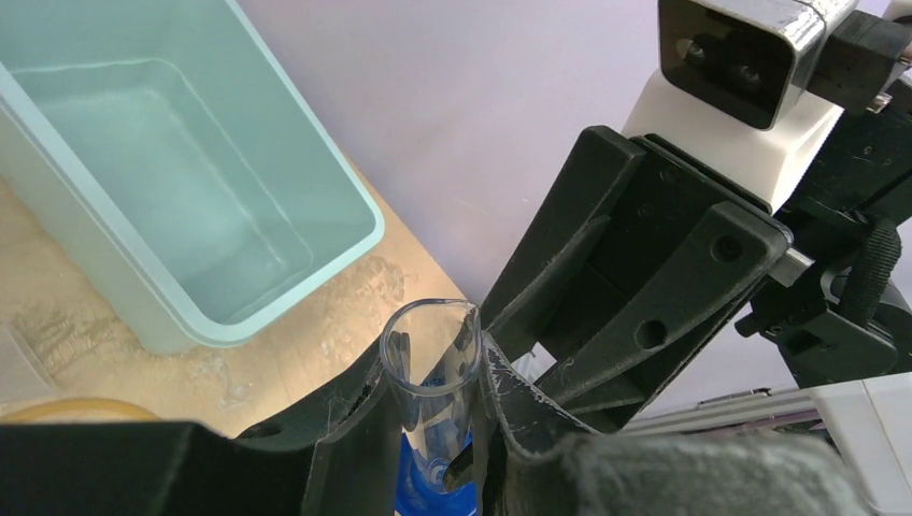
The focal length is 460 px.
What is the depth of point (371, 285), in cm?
60.9
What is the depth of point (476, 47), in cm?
54.3
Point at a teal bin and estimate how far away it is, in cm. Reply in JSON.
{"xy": [175, 167], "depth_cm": 46.7}
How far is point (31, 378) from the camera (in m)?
0.331
